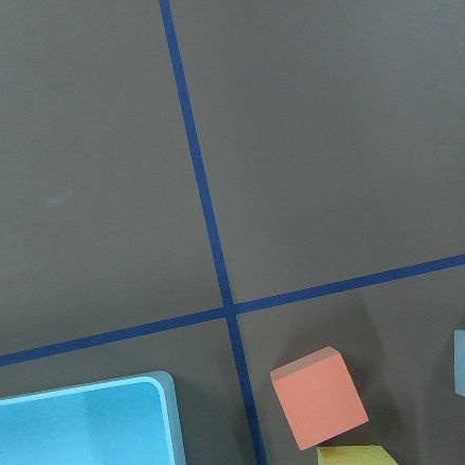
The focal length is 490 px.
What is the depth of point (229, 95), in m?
0.49
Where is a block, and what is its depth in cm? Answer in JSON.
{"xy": [314, 386], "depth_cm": 41.0}
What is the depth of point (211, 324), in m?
0.47
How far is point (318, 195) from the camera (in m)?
0.49
